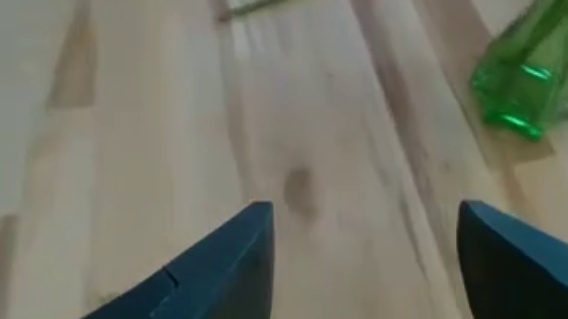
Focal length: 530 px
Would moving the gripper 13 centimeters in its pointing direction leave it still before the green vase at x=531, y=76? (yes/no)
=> Yes
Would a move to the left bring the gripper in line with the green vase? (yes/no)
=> No
